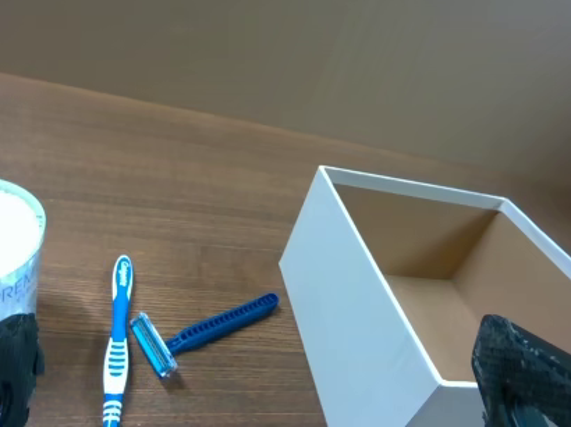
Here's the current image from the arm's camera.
which way in the cam pic up or down so the jaws face the blue toothbrush at (117, 351)
Tell me briefly.
Looks like down.
Say whether the blue toothbrush at (117, 351) is left of the gripper. Return a boolean.
true
Can you tell how far the blue razor at (217, 327) is from the camera? Tell me briefly.
0.302 meters from the camera.
What's the approach-axis offset to the blue toothbrush at (117, 351) from the fingertips? Tell me briefly.
0.121 meters in the pointing direction.
